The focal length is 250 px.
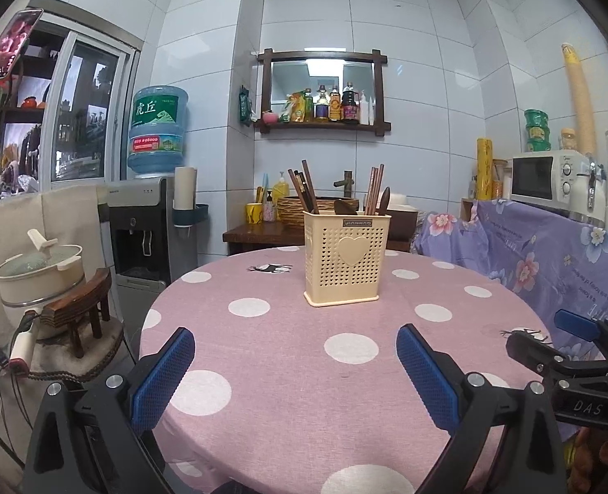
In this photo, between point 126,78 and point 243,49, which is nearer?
point 126,78

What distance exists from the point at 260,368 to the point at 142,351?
162 millimetres

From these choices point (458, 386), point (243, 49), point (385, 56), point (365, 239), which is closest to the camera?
point (458, 386)

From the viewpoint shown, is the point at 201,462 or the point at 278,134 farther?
the point at 278,134

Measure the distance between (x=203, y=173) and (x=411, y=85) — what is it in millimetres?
1300

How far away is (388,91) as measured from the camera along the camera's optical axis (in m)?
1.240

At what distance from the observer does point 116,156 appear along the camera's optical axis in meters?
0.898

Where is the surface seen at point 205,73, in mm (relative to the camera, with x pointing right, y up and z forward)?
(-463, 841, 940)

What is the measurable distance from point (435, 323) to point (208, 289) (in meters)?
0.421

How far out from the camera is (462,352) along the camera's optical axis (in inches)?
10.84

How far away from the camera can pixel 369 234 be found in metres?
0.408

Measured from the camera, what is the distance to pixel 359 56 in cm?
116.5

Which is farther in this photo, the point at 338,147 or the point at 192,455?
the point at 338,147

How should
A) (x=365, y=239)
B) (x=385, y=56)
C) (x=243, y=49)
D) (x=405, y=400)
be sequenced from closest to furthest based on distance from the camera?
(x=405, y=400), (x=365, y=239), (x=243, y=49), (x=385, y=56)

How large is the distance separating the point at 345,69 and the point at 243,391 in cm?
162.8

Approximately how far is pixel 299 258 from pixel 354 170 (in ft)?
2.883

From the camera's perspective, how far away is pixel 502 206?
91.6cm

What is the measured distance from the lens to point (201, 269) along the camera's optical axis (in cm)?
58.2

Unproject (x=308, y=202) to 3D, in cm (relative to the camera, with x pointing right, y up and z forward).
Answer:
(0.9, 7.7, 43.4)

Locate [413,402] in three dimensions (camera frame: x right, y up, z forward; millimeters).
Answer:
(113, -156, 204)

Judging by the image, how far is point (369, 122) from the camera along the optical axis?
48.77 inches

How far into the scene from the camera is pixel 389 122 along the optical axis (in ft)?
4.135

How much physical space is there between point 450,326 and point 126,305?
121.1 centimetres
